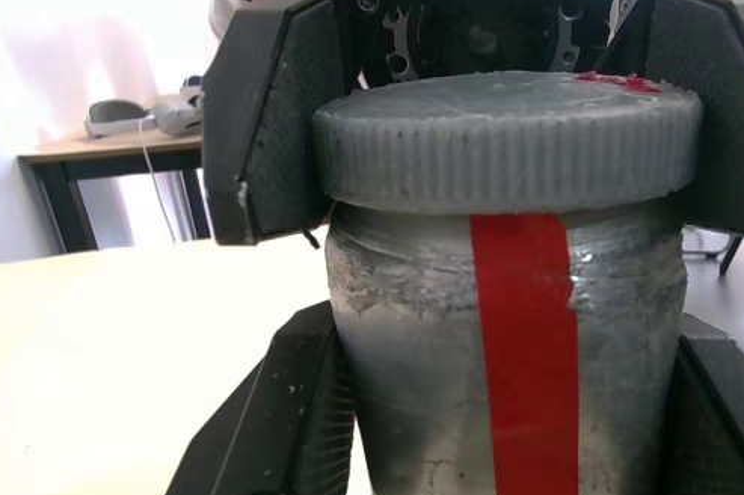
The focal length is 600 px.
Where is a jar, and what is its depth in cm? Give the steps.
Location: (504, 427)
Opposite edges: (346, 355), (673, 355)
Apparent size = 673 - 346 = 327 px
Physical size ≈ 4.1 cm
Distance = focal length · physical size / apparent size = 600 · 4.1 / 327 = 7.5 cm
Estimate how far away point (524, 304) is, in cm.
6.3
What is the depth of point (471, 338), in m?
0.065
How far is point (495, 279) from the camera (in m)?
0.062
